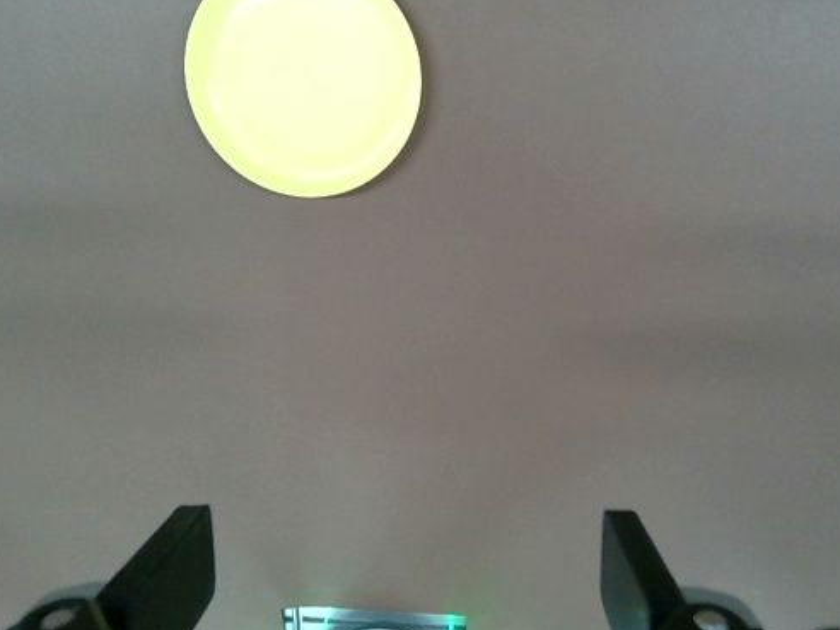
Q1. How much up-down offset separates the yellow plate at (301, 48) from the TCP's approach line in the tool frame?
A: down by 204 millimetres B: up by 204 millimetres
A1. B

Q2. Still short of the yellow plate after the jaws advance 900 millimetres straight ahead?
A: Yes B: No
A2. B

Q3. Give the horizontal offset in the image from the fingertips to the yellow plate.
A: left by 110 millimetres B: right by 110 millimetres
A3. A

